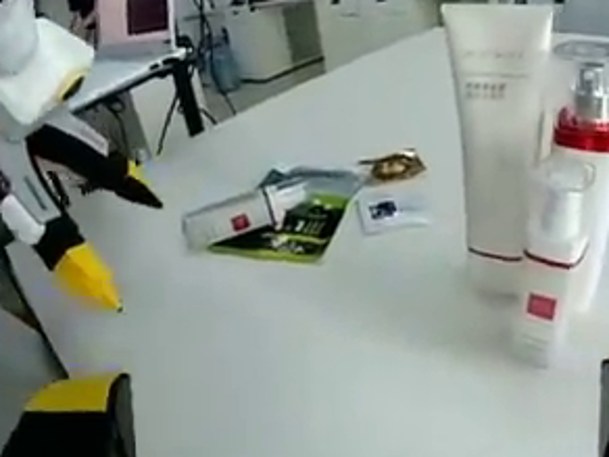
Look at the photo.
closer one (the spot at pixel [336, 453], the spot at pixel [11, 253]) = The spot at pixel [336, 453].
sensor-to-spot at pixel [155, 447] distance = 0.230 m.
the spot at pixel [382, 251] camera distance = 0.344 m.
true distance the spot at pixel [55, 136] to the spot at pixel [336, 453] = 0.274 m.
